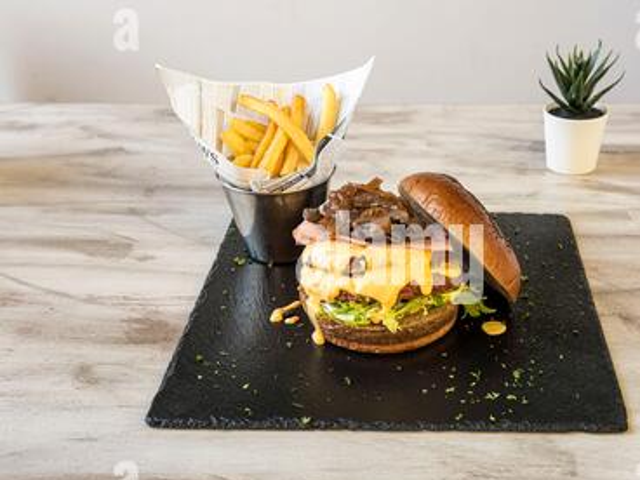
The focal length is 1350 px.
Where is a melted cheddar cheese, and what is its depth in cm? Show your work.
Location: (369, 272)
Endpoints: (300, 277), (460, 268)
Apparent size = √((460 - 300)² + (277 - 268)²) = 160 px
Real size ≈ 10.7 cm
Distance from the camera = focal length × real size / apparent size = 1350 × 10.7 / 160 = 90.3 cm
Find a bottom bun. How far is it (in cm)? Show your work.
Location: (390, 340)
Endpoints: (326, 340), (454, 322)
Apparent size = √((454 - 326)² + (340 - 322)²) = 129 px
Real size ≈ 8.9 cm
Distance from the camera = focal length × real size / apparent size = 1350 × 8.9 / 129 = 93.1 cm
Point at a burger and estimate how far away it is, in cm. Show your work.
Location: (399, 263)
Endpoints: (300, 286), (505, 239)
Apparent size = √((505 - 300)² + (286 - 239)²) = 210 px
Real size ≈ 14.4 cm
Distance from the camera = focal length × real size / apparent size = 1350 × 14.4 / 210 = 92.6 cm
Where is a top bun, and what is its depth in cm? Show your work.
Location: (465, 213)
Endpoints: (416, 174), (519, 293)
Apparent size = √((519 - 416)² + (293 - 174)²) = 157 px
Real size ≈ 11.0 cm
Distance from the camera = focal length × real size / apparent size = 1350 × 11.0 / 157 = 94.6 cm
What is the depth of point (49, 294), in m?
1.006
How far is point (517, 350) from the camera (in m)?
0.930
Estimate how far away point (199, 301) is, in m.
0.990
